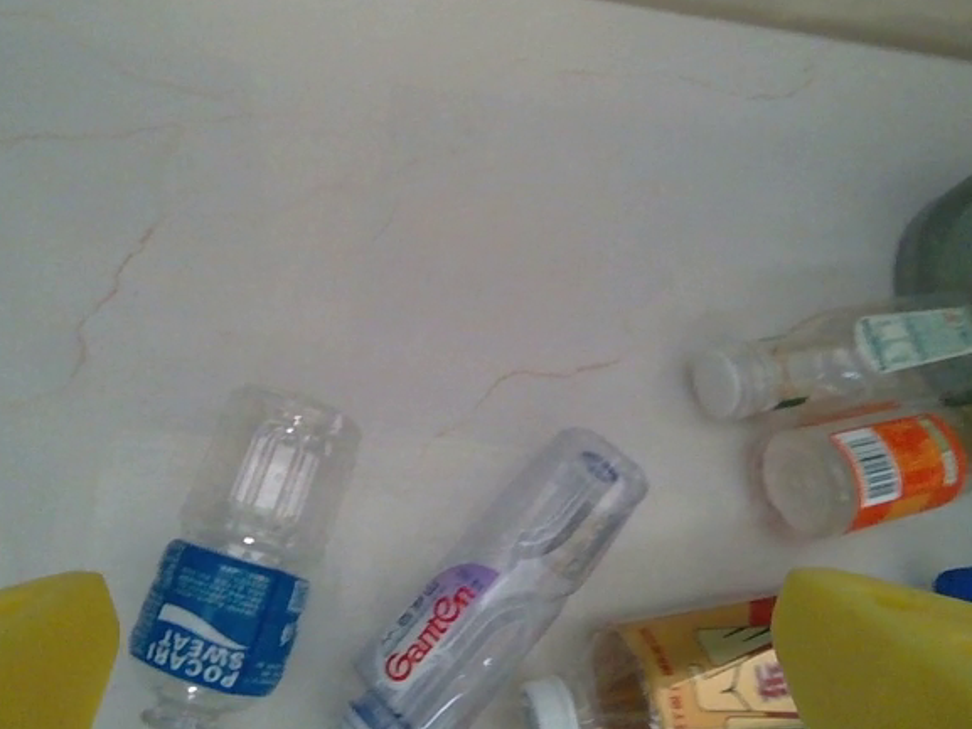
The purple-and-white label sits 271 mm from the camera.
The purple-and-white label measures 20 mm across.
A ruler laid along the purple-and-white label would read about 59 mm.
